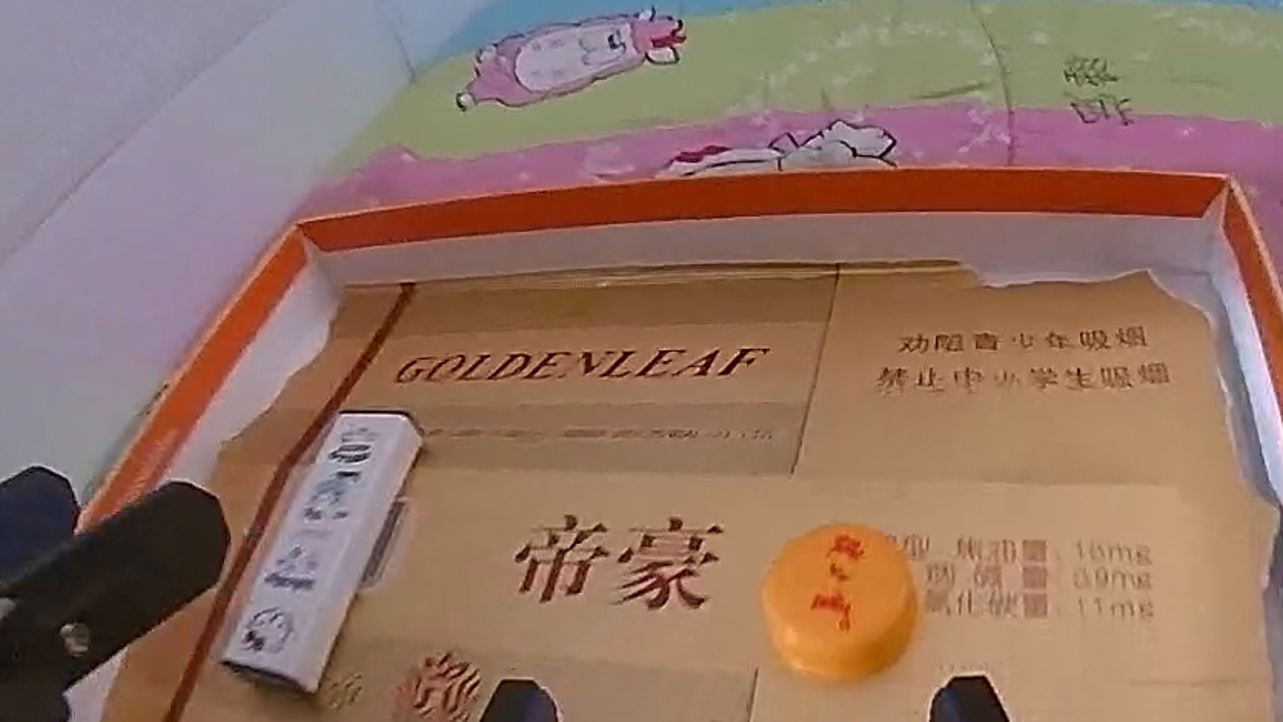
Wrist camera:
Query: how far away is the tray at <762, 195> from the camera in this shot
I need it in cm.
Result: About 26.2 centimetres from the camera.
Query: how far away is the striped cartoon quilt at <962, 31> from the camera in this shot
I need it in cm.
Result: About 38.4 centimetres from the camera.
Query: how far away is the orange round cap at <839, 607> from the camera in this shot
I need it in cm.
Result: About 17.9 centimetres from the camera.
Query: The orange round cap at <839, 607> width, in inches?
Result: Probably around 1.2 inches.
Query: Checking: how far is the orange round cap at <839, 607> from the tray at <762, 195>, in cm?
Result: It comes to 13.3 centimetres.
